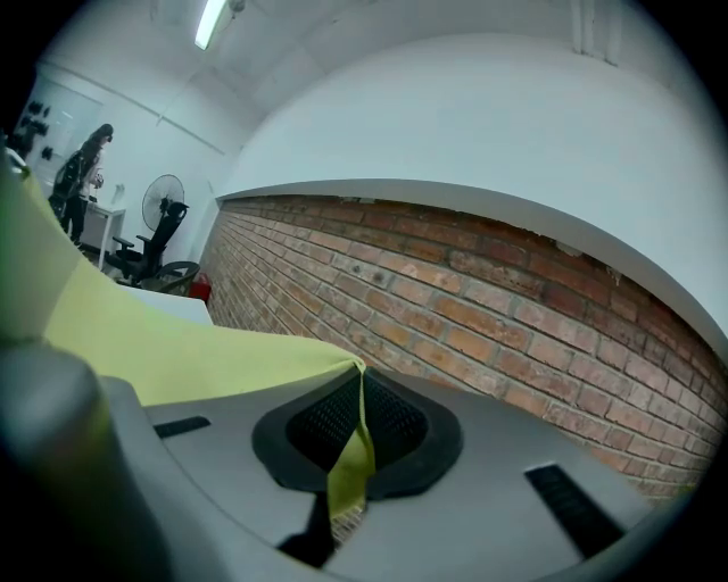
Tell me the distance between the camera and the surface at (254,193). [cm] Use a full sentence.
Looking through the camera, the surface at (254,193) is about 104.6 centimeters away.
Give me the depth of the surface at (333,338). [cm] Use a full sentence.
From the lens, the surface at (333,338) is about 53.6 centimeters away.
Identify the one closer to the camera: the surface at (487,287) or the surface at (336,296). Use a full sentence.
From the camera's viewpoint, the closer of the surface at (487,287) and the surface at (336,296) is the surface at (487,287).
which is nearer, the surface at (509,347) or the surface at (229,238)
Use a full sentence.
Of the surface at (509,347) and the surface at (229,238), the camera is closer to the surface at (509,347).
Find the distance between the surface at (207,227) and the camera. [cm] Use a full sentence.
Seen from the camera, the surface at (207,227) lies at a depth of 214.6 centimeters.
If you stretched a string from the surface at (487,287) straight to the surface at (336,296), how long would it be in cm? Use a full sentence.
The surface at (336,296) lies at a distance from the surface at (487,287) of about 43.9 centimeters.
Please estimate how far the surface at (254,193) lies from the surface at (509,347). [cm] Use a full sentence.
The distance from the surface at (254,193) to the surface at (509,347) is 157.4 centimeters.
